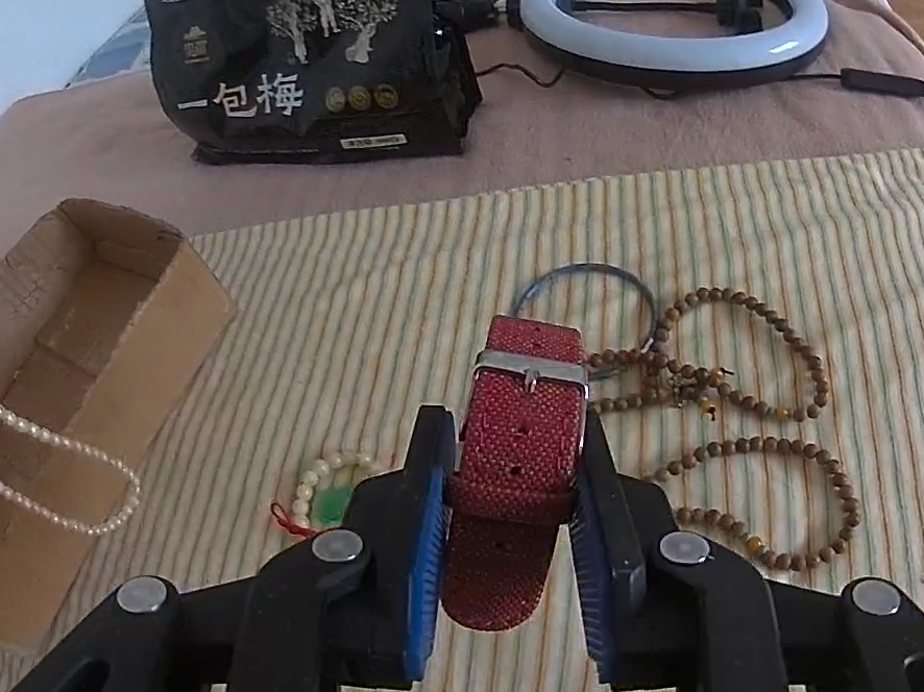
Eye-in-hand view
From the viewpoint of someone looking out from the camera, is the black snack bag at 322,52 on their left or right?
Left
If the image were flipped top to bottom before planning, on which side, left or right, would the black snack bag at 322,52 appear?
Left
